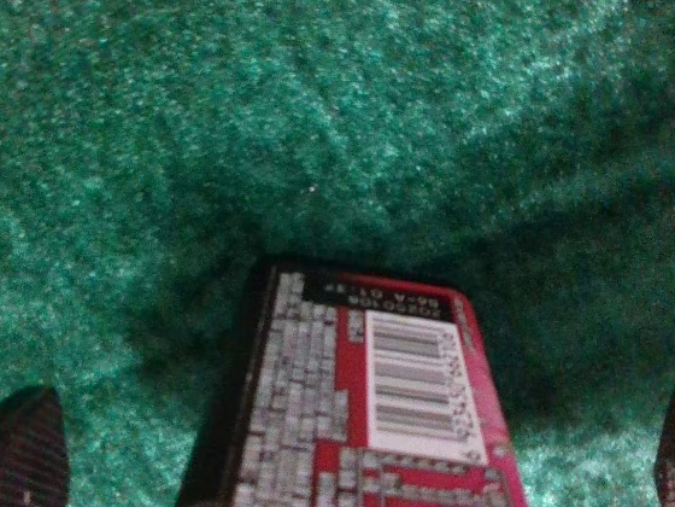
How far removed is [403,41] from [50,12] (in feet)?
0.189

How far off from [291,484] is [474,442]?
25 millimetres

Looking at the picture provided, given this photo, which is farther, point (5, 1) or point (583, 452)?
point (583, 452)

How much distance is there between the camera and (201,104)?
126 mm

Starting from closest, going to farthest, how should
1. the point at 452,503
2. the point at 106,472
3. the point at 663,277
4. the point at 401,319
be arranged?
1. the point at 452,503
2. the point at 401,319
3. the point at 663,277
4. the point at 106,472

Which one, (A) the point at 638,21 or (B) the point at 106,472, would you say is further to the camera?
(B) the point at 106,472

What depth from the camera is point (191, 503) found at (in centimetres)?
8.0

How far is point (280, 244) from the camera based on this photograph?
5.38 inches

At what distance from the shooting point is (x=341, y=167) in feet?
0.427

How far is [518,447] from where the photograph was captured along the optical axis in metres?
0.156

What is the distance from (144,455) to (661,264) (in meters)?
0.112

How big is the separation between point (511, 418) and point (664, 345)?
0.109 feet

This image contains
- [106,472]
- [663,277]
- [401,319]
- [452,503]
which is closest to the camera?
[452,503]

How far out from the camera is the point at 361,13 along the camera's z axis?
0.119 metres

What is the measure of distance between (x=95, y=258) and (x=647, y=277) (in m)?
0.104

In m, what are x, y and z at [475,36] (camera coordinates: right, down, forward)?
(0.023, -0.035, 0.121)

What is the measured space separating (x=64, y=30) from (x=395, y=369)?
7.7cm

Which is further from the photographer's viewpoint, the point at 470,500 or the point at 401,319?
the point at 401,319

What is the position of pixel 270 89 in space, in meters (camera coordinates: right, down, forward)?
(-0.011, -0.028, 0.125)

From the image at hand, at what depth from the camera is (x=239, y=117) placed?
0.416 feet

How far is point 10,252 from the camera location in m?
0.138

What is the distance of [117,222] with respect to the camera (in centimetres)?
13.5

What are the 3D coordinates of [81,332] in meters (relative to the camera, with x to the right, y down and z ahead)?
(-0.051, 0.016, 0.146)
